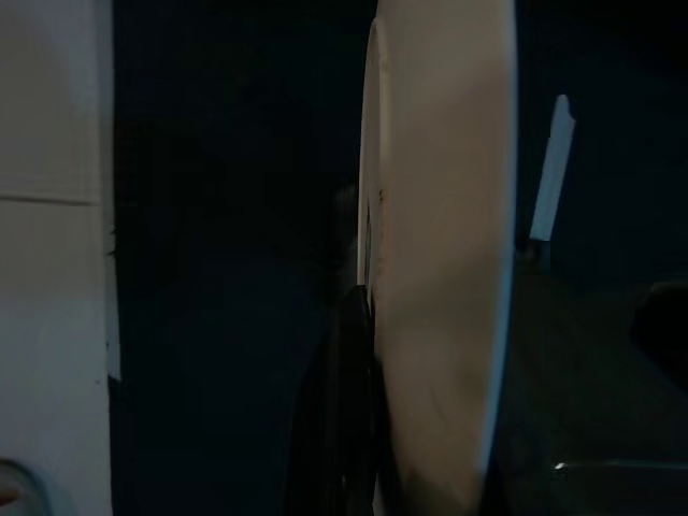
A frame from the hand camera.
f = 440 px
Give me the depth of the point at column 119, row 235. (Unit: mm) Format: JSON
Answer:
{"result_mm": 525}
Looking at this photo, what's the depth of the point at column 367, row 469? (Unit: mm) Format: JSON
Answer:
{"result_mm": 62}
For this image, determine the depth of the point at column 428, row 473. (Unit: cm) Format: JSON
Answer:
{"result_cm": 6.2}
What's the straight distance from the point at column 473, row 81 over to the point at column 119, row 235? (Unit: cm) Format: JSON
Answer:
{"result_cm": 55.0}
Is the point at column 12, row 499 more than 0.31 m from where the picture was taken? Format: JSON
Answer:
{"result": true}
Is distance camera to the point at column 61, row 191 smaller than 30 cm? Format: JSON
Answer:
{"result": false}
